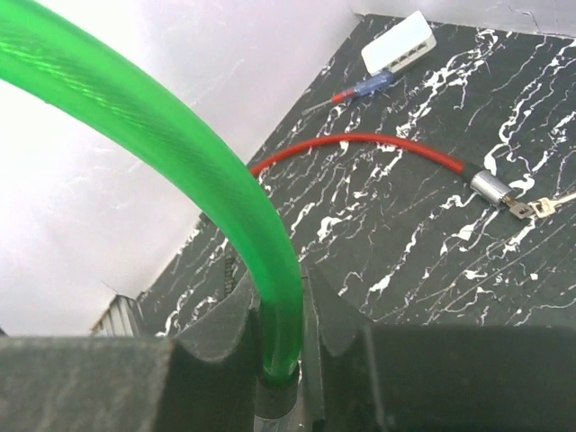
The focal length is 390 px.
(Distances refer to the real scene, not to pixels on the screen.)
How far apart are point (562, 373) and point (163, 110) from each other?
0.07 metres

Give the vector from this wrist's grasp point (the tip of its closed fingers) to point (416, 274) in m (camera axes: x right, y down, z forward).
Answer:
(0.144, 0.045, 0.285)

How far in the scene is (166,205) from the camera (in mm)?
766

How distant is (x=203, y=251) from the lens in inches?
27.64

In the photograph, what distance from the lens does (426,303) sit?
41.3 centimetres

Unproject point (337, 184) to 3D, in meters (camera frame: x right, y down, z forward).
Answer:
(0.072, -0.047, 0.573)

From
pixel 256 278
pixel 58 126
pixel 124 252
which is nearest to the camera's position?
pixel 256 278

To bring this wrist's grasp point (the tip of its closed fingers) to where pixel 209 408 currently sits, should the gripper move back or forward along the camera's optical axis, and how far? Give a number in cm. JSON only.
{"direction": "back", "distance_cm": 10.0}

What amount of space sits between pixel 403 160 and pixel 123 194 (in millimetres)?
496

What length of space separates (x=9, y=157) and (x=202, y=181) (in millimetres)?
670

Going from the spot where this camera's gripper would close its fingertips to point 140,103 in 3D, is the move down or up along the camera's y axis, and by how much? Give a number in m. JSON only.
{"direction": "up", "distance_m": 0.040}

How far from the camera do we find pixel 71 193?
668mm

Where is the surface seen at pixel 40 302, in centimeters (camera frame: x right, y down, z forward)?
(-46.8, 16.4, 73.4)

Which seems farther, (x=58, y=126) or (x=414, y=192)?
(x=58, y=126)

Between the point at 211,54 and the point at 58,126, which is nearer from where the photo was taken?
the point at 58,126

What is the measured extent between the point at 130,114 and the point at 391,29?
0.64 metres

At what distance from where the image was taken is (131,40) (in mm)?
607

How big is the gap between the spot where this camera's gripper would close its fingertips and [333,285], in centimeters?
35.6

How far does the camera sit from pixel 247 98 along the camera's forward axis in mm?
745

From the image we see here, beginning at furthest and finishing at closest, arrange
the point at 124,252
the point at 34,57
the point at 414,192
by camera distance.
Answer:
1. the point at 124,252
2. the point at 414,192
3. the point at 34,57

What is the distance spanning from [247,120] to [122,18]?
0.27m

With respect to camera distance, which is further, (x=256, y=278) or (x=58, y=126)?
(x=58, y=126)

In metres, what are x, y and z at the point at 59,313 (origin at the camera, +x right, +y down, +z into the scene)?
(-0.450, 0.193, 0.764)

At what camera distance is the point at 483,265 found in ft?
1.29

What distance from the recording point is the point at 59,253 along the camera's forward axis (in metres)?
0.71

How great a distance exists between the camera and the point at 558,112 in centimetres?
41.6

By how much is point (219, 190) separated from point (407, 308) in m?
0.39
